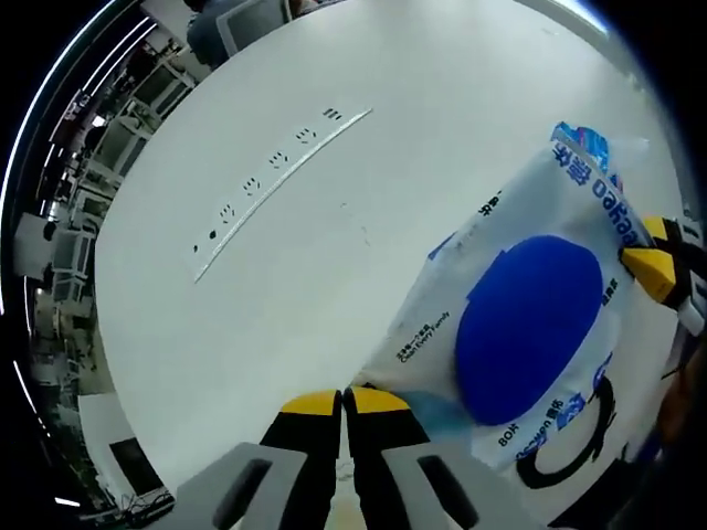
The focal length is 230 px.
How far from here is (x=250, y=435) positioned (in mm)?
142

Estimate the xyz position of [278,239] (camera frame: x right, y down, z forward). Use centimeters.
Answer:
(-4.9, -2.9, 15.7)

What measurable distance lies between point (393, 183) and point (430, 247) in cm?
4.9

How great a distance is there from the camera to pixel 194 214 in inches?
7.50

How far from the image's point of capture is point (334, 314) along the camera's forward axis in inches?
5.46

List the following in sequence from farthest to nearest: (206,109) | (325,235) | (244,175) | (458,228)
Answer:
(206,109) → (244,175) → (325,235) → (458,228)

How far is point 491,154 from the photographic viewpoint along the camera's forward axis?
0.412ft

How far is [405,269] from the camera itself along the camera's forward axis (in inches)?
5.17

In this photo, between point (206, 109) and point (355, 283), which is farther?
point (206, 109)

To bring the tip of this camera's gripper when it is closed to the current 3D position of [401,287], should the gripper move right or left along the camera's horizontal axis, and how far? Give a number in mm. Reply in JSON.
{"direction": "right", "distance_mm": 32}

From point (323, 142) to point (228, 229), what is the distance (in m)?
0.104

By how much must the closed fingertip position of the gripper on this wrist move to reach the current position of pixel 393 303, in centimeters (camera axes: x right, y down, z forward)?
(2.7, -3.8, 0.6)

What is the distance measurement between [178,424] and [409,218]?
29.8cm

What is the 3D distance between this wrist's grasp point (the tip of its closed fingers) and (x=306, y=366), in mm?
29

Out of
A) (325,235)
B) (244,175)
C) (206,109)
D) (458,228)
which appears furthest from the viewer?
(206,109)

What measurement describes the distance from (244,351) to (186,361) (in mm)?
81

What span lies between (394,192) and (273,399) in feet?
0.525

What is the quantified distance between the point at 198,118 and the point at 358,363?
403mm

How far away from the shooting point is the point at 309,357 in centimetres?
13.9

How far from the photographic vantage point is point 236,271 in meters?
0.163

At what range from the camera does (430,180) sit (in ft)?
0.443

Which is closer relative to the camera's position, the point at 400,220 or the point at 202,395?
the point at 400,220

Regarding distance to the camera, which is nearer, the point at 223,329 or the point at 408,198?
the point at 408,198

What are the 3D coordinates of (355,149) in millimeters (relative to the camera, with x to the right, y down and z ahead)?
(4, -96, 152)

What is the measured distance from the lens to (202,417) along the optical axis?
0.515 feet

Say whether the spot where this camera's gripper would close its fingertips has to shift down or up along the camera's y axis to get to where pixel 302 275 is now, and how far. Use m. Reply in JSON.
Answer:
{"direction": "up", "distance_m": 0.054}

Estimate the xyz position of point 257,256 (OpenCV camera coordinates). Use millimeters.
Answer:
(-66, -17, 159)
